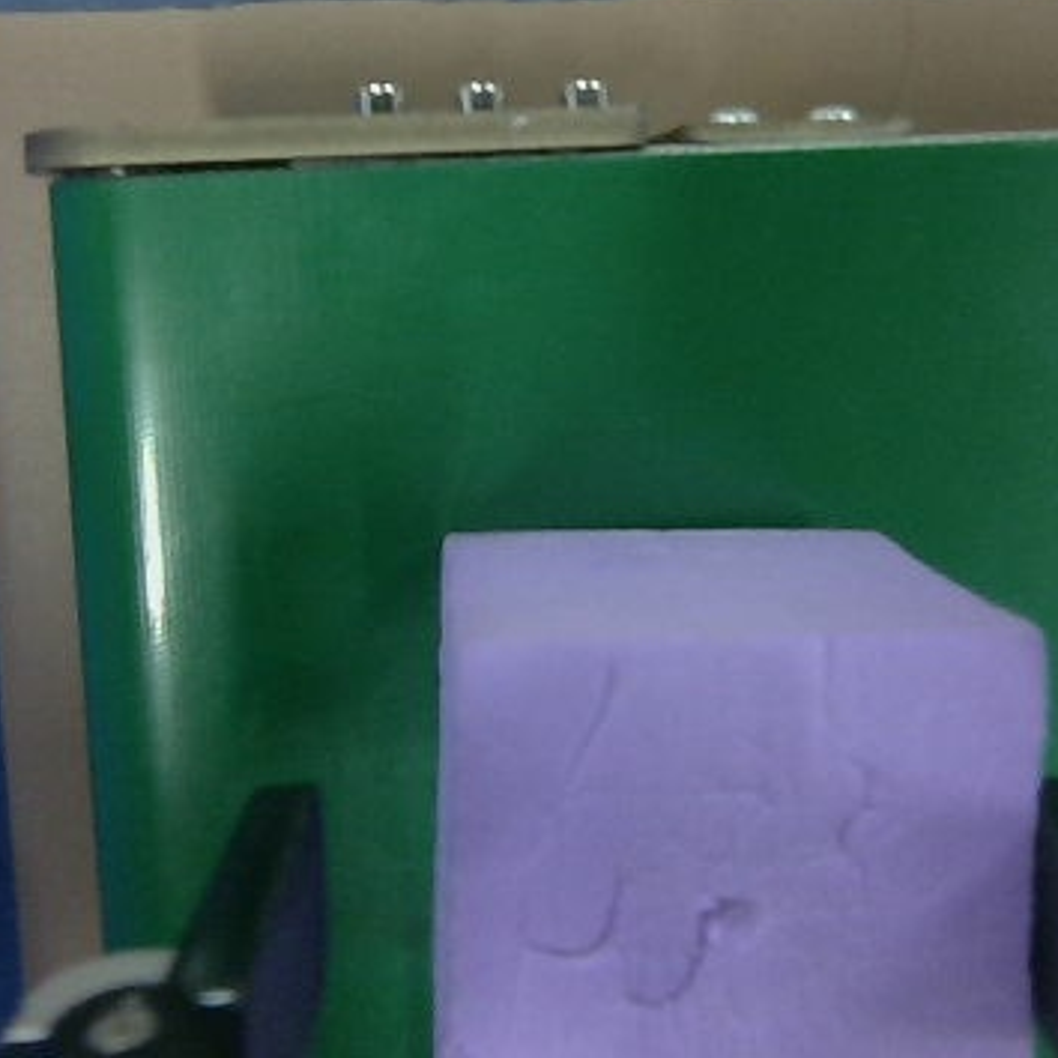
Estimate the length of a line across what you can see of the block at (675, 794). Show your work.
Physical span ≈ 6.2 cm
Edges: (437, 794), (1038, 794)
Apparent span = 1038 - 437 = 601 px
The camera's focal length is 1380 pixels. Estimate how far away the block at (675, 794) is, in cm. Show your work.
Distance = focal length × physical span / apparent span = 1380 × 6.2 / 601 = 14.2 cm
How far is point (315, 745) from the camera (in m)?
0.185
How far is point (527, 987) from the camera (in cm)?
13.9
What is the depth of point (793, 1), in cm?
25.7
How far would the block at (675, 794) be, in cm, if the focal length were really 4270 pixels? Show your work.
Distance = focal length × physical span / apparent span = 4270 × 6.2 / 601 = 44.0 cm
